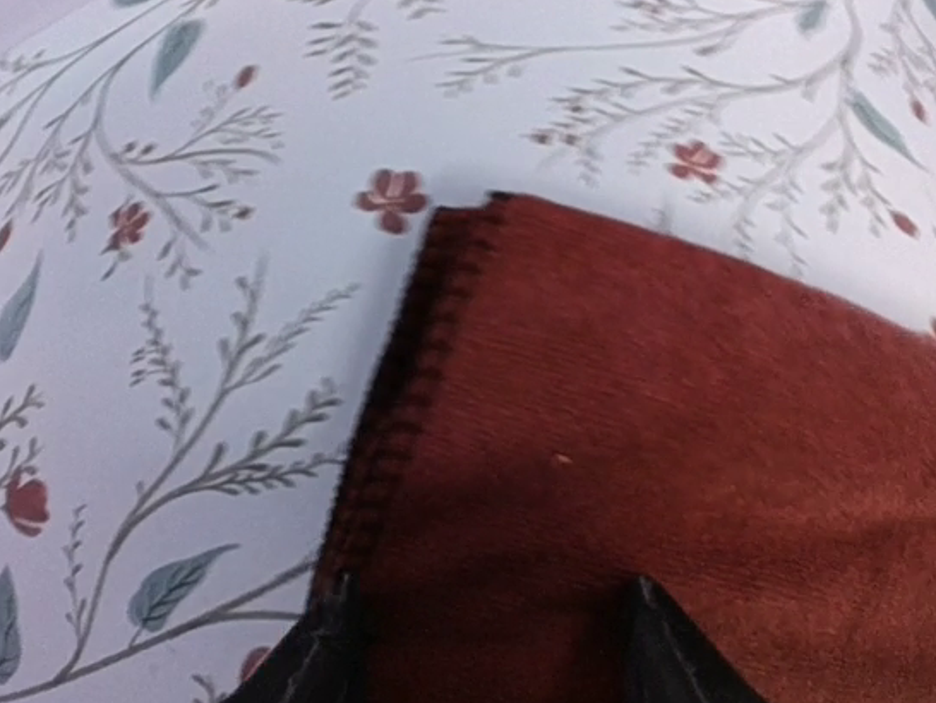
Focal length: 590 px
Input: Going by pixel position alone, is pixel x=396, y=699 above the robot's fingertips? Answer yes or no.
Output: No.
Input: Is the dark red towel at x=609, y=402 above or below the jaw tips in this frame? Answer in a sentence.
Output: The dark red towel at x=609, y=402 appears above the jaw tips in the frame.
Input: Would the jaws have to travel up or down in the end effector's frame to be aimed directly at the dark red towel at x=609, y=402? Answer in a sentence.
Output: To aim directly at the dark red towel at x=609, y=402, the end effector must shift, in its own frame, up.
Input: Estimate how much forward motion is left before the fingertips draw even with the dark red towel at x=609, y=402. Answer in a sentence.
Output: The axial distance from the jaws to the dark red towel at x=609, y=402 is 2.5 centimetres.
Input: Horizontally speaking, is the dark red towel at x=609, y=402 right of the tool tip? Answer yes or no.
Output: yes
